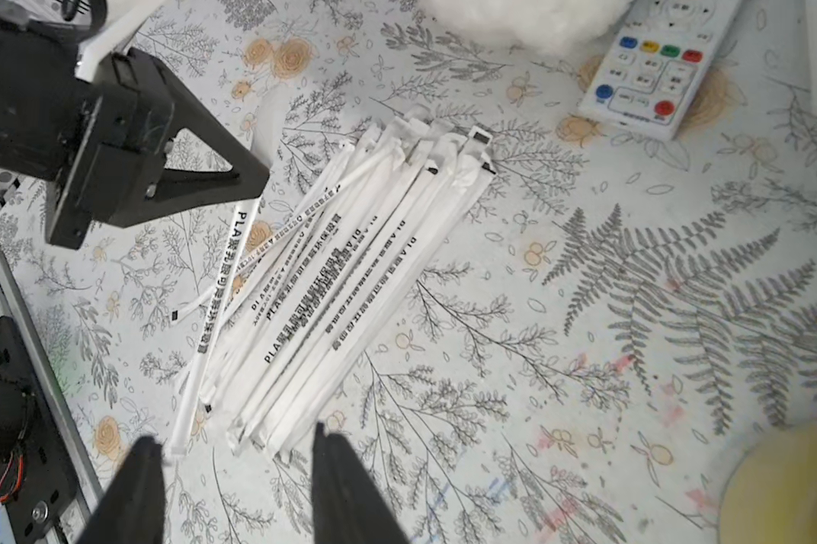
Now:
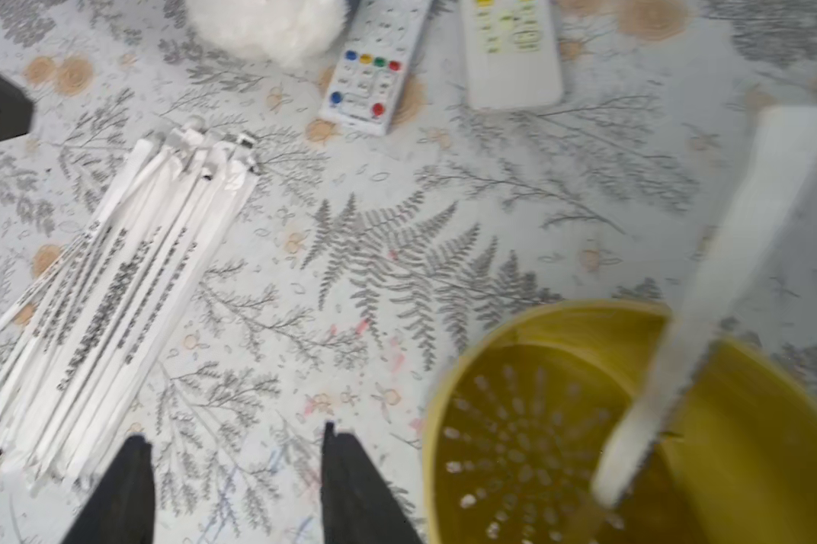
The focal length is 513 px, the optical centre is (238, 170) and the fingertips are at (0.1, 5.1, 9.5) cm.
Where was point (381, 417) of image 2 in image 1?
[645, 475]
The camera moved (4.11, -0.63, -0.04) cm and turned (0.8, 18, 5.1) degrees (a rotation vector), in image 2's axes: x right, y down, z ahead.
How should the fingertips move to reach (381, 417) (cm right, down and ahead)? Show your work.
Same point in image 1: (645, 475)
Lens distortion: small
With the camera's turn undone = (645, 475) rotated by (-0.8, -18, -5.1) degrees = (451, 407)
Disparity in x = 451 - 381 = 70 px
Pixels from centre = 451 - 238 = 213 px
Depth = (focal length * move right - pixels from centre * move ahead) / disparity = (513 * 4.11 - 213 * (-0.04)) / 70 = (2108.43 - (-8.52)) / 70 = 2116.95 / 70 = 30.2 cm
Right of the camera ≈ 8.5 cm
Down from the camera ≈ 13.6 cm
From the fingertips = (right, down, depth) - fingertips = (8.5, 13.6, 30.2) - (0.1, 5.1, 9.5) = (8.4, 8.5, 20.7) cm
Would closing now pinch that exact spot? no
